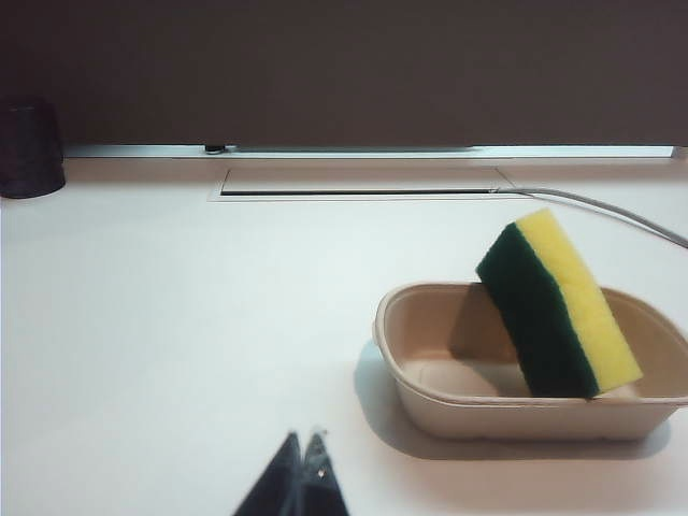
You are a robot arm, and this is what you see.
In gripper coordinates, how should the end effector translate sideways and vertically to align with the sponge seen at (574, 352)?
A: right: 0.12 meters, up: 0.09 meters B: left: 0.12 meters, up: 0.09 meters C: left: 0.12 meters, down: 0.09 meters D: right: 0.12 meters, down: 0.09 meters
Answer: D
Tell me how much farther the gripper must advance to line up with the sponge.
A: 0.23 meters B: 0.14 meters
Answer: B
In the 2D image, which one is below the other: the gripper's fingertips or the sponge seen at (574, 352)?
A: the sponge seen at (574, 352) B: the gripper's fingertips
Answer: B
